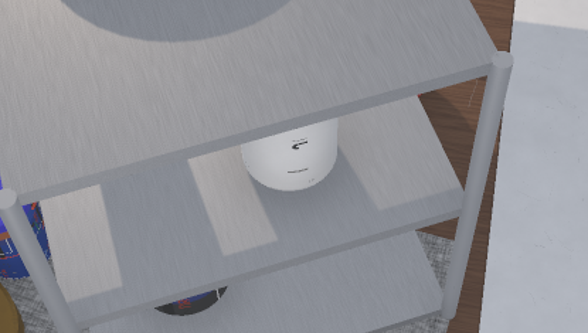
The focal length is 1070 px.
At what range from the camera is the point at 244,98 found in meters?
0.65

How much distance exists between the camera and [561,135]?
1872mm

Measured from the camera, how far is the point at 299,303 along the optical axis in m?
0.96

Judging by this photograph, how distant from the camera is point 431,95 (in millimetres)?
1093

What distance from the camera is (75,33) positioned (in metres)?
0.68

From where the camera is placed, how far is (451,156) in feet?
3.45

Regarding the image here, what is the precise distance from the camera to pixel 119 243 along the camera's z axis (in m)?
0.80
